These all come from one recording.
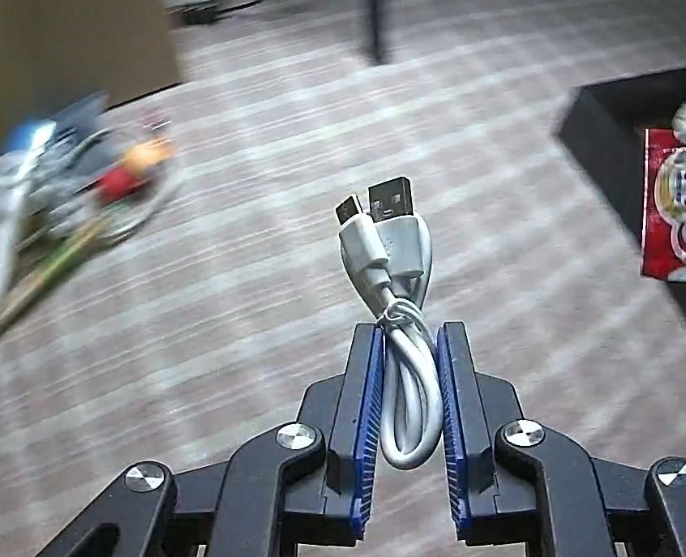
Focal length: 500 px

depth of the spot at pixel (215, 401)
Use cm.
22.7 cm
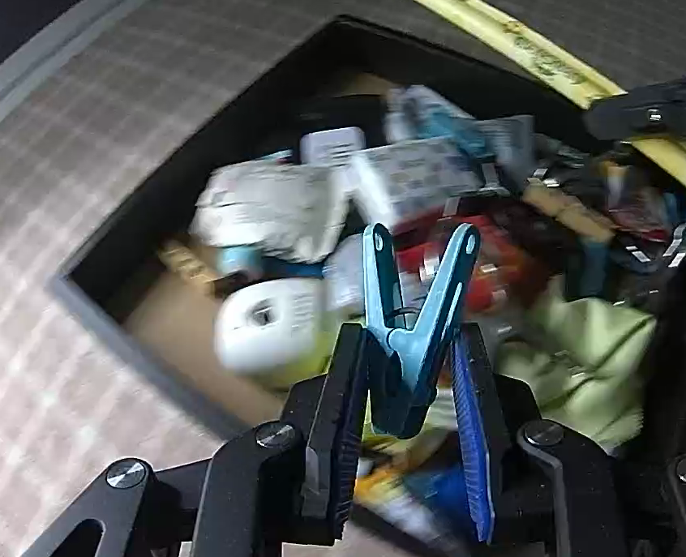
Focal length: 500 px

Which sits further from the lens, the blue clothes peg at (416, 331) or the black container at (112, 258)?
the black container
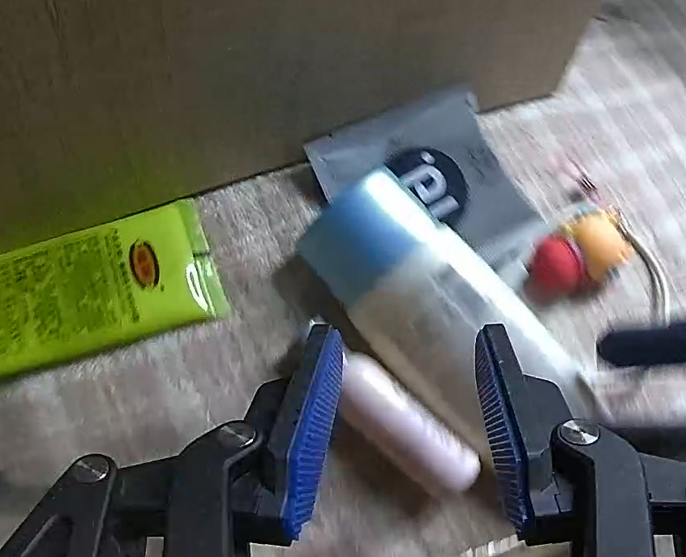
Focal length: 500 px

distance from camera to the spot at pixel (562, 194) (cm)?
20.6 cm
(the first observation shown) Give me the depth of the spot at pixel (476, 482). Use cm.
7.4 cm
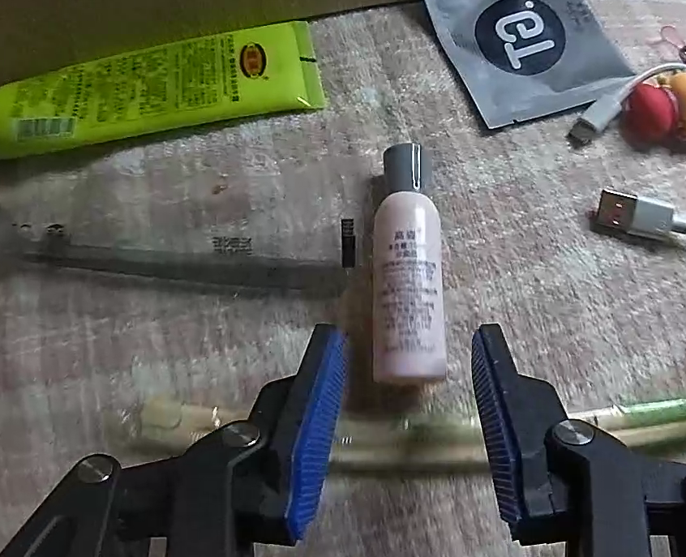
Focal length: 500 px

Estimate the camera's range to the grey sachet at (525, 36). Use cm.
17.0 cm
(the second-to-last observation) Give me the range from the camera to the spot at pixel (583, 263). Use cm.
18.3 cm
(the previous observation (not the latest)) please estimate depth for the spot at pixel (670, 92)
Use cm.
25.0 cm
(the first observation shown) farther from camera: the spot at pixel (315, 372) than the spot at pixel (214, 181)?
no
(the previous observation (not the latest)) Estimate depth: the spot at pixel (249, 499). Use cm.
7.3 cm
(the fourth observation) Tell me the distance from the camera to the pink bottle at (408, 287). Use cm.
13.1 cm
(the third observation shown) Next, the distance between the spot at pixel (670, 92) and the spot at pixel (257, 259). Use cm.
27.0 cm
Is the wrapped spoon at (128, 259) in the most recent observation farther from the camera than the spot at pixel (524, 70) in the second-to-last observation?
no
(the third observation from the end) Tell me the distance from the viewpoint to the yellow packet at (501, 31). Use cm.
20.0 cm
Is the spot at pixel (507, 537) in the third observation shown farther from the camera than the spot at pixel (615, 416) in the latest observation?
yes
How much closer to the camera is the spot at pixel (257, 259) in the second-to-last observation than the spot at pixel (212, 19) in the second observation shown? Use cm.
30.4 cm
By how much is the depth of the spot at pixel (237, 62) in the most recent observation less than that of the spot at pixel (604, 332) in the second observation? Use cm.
6.0 cm
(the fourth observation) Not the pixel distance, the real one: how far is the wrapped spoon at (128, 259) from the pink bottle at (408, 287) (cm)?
8.9 cm
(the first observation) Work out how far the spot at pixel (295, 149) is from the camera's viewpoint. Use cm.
29.7 cm
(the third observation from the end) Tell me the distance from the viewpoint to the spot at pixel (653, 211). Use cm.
29.8 cm
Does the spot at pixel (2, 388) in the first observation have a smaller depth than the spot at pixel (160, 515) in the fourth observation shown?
no
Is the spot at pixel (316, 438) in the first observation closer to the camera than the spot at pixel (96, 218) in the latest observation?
yes
